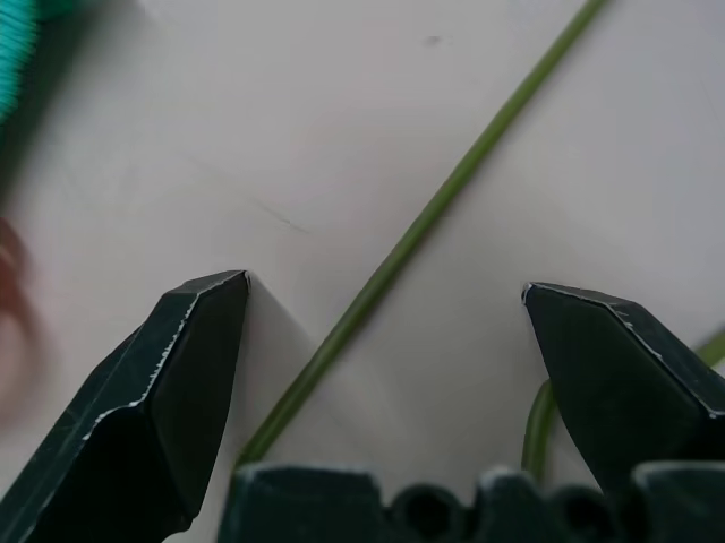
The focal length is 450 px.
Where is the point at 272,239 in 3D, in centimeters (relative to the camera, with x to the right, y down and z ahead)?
(-2.0, -0.7, 10.5)

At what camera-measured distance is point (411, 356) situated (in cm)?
9.8

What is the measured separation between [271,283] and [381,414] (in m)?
0.038

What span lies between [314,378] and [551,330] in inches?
1.96

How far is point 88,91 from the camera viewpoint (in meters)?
0.116

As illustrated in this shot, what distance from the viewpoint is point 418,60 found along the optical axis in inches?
4.20

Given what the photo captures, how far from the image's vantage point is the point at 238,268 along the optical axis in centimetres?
10.4

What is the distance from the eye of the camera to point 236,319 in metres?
0.085

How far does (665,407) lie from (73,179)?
13.4 cm

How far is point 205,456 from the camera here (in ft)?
0.234

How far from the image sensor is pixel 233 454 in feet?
0.309

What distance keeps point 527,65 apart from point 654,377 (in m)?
0.075

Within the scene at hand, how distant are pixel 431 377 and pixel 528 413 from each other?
0.021 m

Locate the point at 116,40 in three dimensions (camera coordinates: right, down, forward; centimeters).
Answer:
(-6.3, -6.0, 11.6)

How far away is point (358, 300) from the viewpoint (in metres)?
0.100

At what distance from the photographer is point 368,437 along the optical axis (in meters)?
0.096

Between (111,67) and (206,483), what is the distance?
0.346ft

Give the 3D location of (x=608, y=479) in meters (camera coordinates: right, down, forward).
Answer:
(0.041, 0.034, 0.072)
